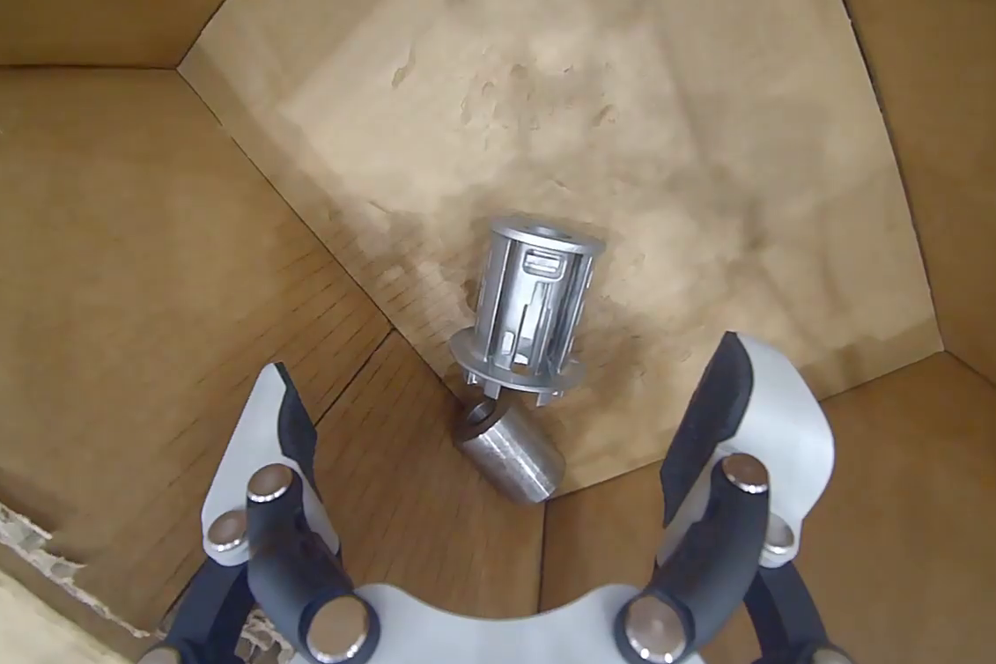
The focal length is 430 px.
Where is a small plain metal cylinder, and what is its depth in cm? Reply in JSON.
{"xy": [507, 459], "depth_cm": 20.0}
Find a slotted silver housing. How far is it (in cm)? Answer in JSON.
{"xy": [531, 304], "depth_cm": 15.9}
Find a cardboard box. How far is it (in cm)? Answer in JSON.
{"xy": [99, 209], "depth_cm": 12.2}
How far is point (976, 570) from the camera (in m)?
0.124
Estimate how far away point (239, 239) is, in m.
0.161
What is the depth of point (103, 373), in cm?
10.6
